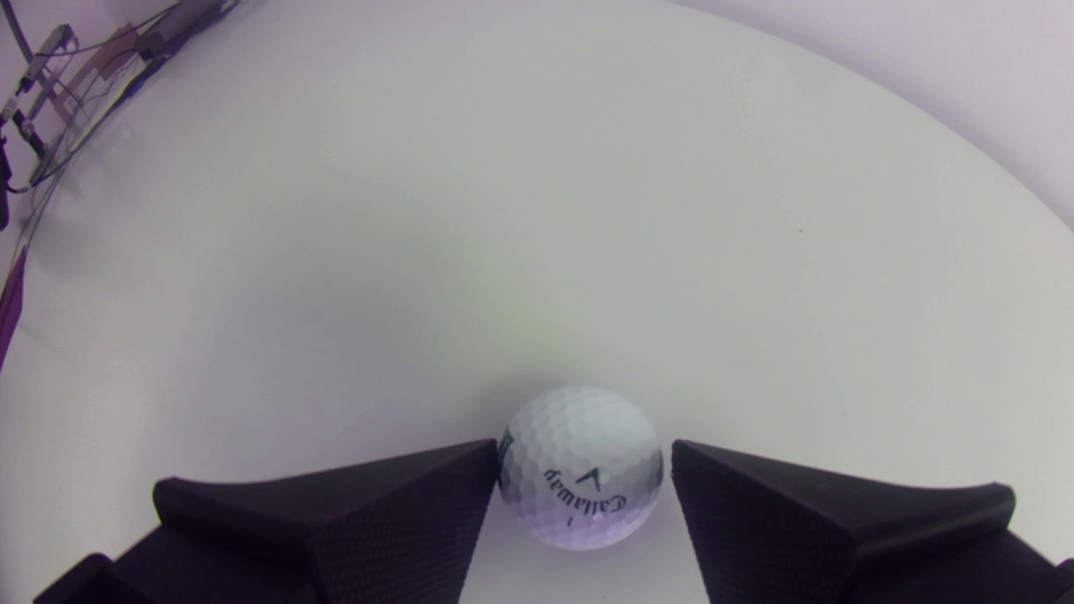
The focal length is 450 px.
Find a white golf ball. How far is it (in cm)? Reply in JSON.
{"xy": [579, 451], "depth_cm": 11.5}
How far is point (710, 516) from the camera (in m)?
0.10
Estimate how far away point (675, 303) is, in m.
0.16
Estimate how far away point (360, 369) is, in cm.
14.8
